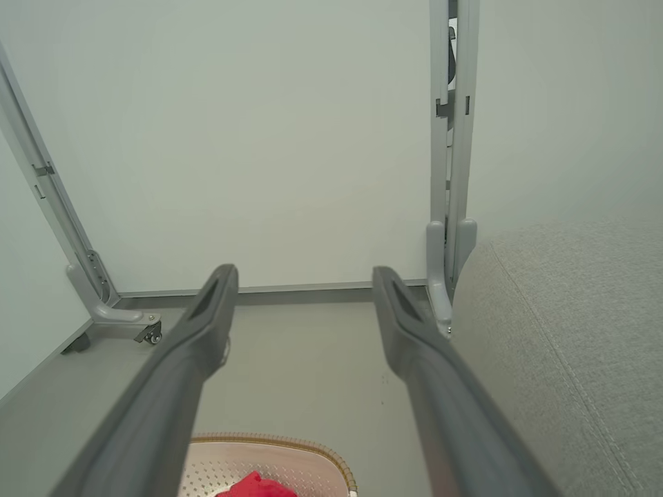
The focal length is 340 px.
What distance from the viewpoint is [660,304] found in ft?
1.045

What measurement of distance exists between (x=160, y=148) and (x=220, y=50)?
27.1cm

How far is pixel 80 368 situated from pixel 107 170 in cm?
53.8

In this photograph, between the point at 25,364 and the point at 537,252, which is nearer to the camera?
the point at 537,252

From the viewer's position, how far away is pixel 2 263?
651 mm

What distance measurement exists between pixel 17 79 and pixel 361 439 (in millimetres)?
1113

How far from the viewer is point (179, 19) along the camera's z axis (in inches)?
25.64

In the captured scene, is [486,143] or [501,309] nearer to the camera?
[501,309]

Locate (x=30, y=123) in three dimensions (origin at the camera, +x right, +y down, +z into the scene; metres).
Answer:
(-0.759, -0.316, 0.752)

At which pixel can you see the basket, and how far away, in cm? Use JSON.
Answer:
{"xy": [279, 459], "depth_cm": 46.2}

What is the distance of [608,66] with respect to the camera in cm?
64.5

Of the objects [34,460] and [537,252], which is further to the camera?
[34,460]

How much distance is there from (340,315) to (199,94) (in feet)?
2.092

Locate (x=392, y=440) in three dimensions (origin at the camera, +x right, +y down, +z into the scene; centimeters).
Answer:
(10.4, 33.1, 59.4)

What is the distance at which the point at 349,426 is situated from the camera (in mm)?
624

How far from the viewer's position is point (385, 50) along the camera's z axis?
0.666 m

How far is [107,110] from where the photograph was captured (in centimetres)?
74.2

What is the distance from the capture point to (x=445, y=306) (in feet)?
2.565
